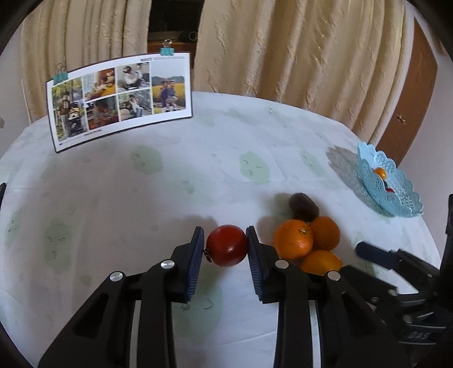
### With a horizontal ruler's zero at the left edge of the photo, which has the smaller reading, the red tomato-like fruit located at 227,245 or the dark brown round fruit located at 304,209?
the red tomato-like fruit

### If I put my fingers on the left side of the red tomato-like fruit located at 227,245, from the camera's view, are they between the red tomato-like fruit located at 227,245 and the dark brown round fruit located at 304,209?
no

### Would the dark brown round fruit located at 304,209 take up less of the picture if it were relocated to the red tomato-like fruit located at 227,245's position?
no

